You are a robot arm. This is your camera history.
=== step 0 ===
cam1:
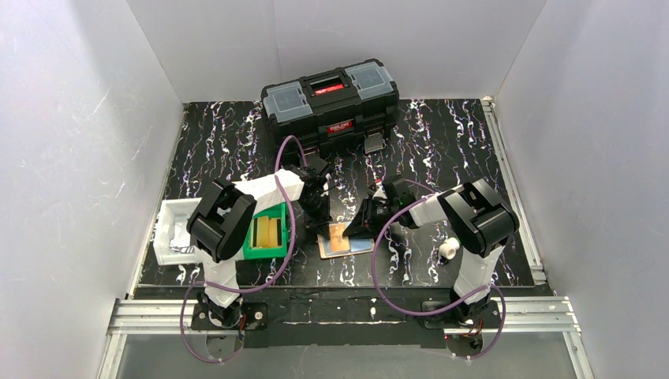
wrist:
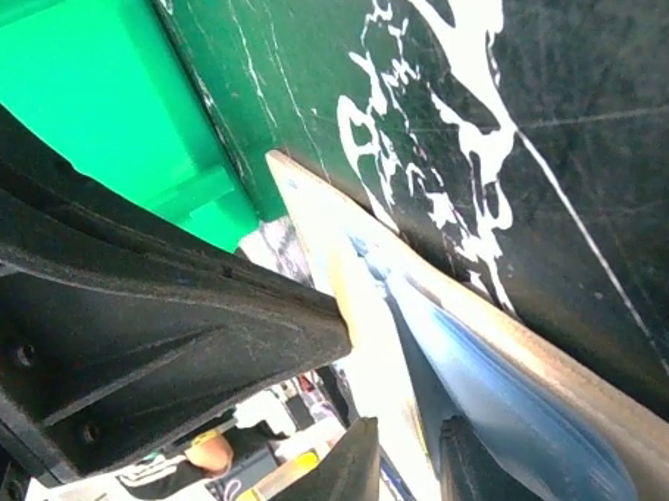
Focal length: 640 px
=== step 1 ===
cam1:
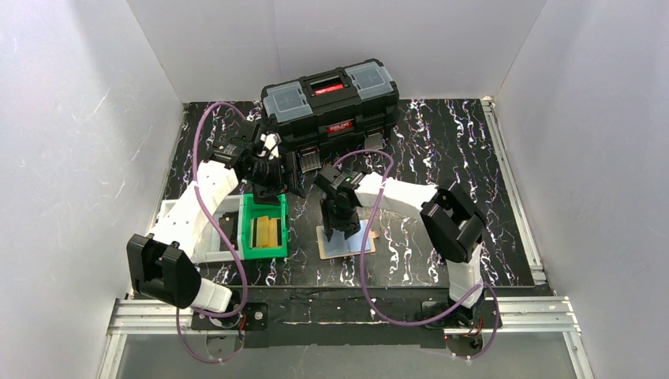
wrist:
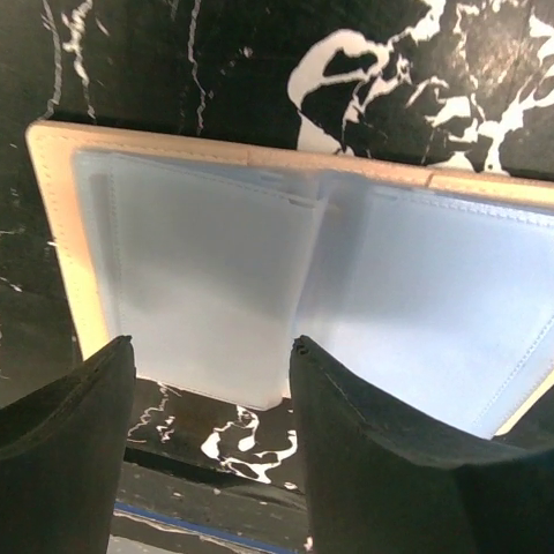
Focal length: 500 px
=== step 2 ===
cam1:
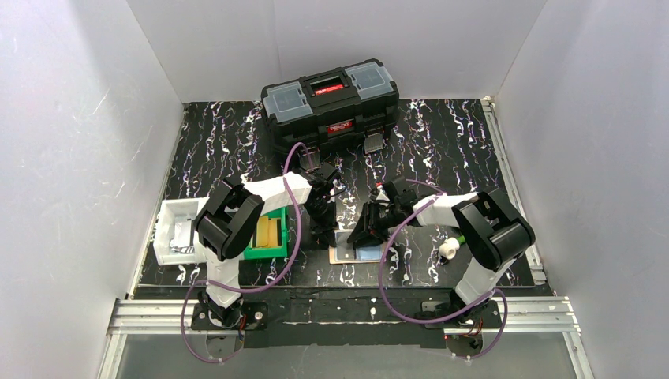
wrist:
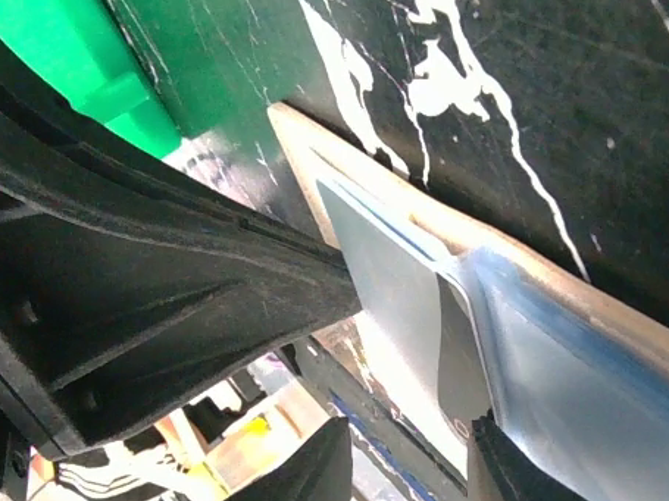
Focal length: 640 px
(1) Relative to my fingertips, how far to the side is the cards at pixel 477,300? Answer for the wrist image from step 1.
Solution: 0.073 m right.
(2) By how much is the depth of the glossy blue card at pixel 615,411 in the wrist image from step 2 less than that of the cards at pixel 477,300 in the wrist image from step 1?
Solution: 0.040 m.
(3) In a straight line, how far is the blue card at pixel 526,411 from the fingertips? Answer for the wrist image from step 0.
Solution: 0.058 m.
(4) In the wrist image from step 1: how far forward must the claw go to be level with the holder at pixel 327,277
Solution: 0.012 m.
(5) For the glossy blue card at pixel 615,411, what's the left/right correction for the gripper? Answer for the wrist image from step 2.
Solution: 0.032 m right.
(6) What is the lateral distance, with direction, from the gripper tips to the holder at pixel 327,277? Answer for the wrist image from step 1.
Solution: 0.034 m right.
